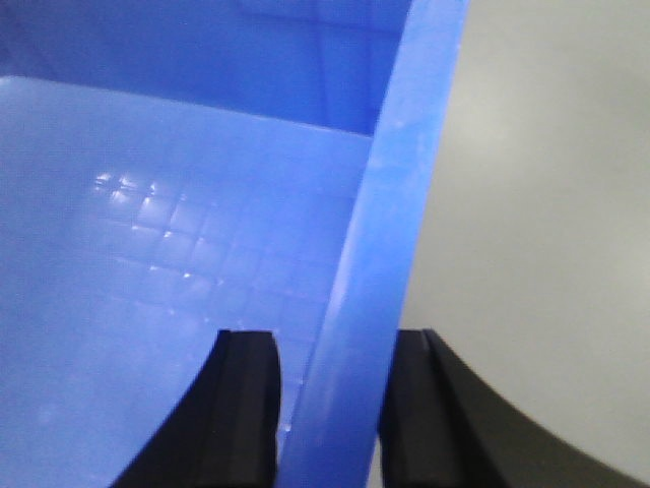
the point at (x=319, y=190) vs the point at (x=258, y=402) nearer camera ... The point at (x=258, y=402).
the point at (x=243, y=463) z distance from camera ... 3.0 inches.
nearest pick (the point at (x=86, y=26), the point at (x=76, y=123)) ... The point at (x=86, y=26).
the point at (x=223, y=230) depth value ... 11.5 inches.
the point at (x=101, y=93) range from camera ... 13.1 inches.
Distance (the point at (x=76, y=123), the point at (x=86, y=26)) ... 2.7 inches.
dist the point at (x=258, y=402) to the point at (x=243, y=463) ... 0.6 inches.
